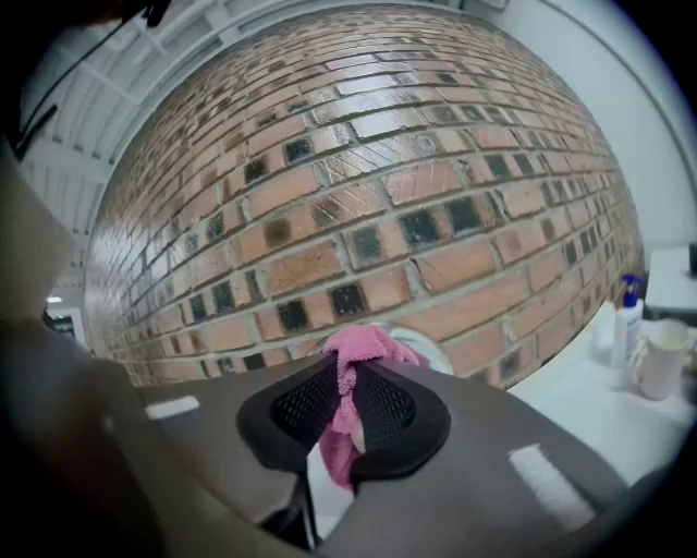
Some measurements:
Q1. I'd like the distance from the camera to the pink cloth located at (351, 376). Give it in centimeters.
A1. 9.8

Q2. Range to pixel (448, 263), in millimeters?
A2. 189

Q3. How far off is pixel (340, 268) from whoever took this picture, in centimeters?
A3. 20.4

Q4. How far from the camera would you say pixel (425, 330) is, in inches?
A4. 7.6

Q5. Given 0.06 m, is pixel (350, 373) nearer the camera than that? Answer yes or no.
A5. No.

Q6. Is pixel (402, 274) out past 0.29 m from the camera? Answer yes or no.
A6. No.

